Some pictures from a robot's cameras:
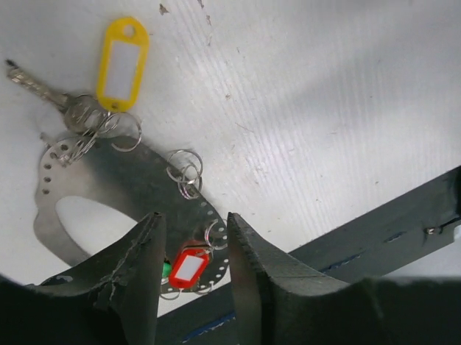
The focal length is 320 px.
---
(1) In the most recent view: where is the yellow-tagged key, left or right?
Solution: left
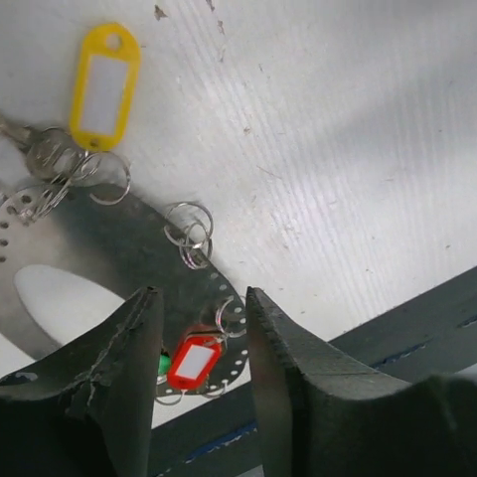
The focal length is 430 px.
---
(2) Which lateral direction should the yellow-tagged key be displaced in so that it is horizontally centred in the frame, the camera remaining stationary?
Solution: right
